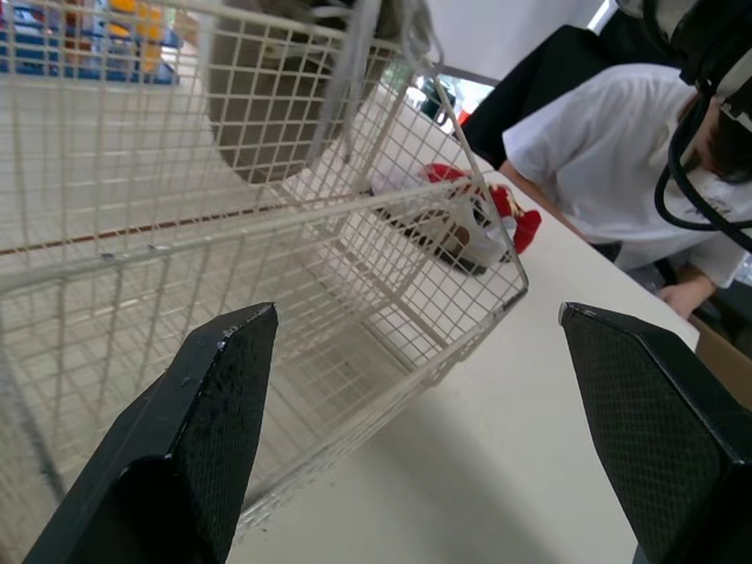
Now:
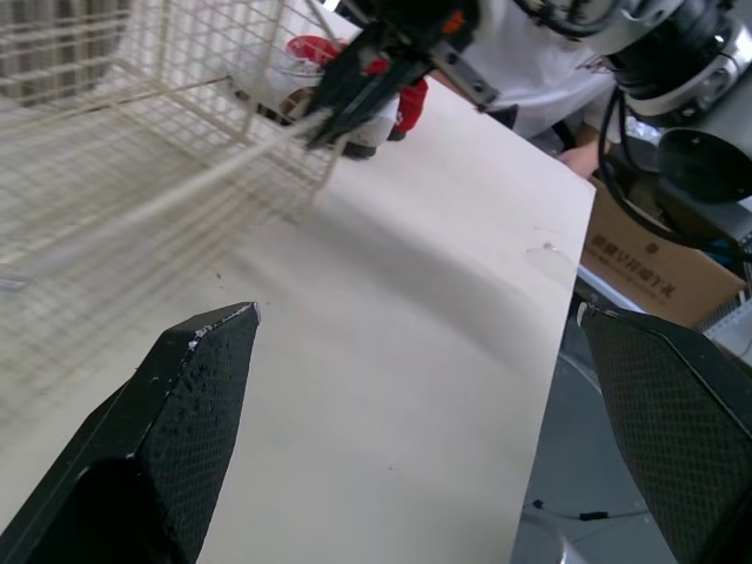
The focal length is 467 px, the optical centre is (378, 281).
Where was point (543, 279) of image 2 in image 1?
hidden
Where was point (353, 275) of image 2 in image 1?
[454, 379]
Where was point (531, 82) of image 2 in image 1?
[636, 219]
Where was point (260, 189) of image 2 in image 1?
[384, 290]
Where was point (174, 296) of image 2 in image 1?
[308, 370]
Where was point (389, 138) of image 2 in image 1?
[500, 260]
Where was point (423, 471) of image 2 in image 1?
out of view
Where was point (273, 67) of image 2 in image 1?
[409, 190]
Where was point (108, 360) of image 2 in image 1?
hidden
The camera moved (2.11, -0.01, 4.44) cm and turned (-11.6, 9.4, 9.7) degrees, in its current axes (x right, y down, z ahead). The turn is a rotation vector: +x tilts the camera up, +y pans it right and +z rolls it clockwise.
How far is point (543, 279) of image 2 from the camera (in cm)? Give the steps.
In image 1: hidden, so can't triangulate
Depth by eye ≈ 43.0 cm
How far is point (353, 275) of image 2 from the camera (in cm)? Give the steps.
In image 1: (454, 379)
Lens distortion: small
Without the rotation = (454, 379) rotated by (11.6, -9.4, -9.7) degrees = (383, 275)
Disparity in x = 383 - 353 = 30 px
Pixels from centre = 383 - 378 = 5 px
Depth = (focal length × move right - pixels from centre × move ahead) / disparity = (467 × 2.11 - 5 × 4.44) / 30 = (985.37 - 22.2) / 30 = 963.17 / 30 = 32.1 cm
